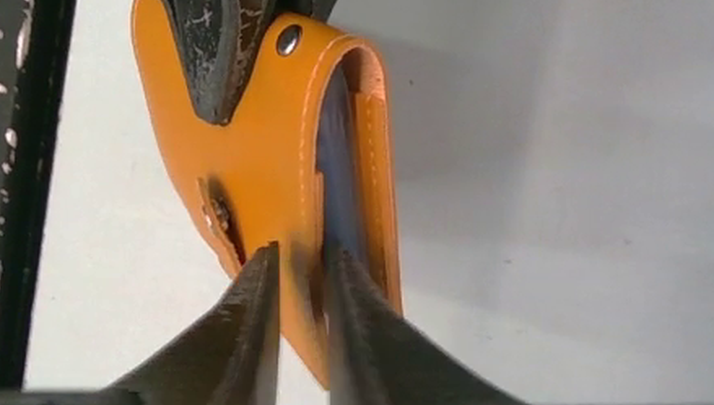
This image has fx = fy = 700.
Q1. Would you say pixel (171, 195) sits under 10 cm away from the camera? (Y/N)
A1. N.

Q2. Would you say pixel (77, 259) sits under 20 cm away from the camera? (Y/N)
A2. N.

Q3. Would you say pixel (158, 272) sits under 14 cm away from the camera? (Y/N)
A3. N.

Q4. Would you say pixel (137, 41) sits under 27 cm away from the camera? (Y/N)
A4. Y.

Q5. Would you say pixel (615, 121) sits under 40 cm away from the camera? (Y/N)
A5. Y.

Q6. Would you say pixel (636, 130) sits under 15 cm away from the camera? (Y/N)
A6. N.

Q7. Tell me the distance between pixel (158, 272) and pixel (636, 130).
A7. 17.2 cm.

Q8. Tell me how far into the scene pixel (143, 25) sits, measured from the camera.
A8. 19.8 cm.

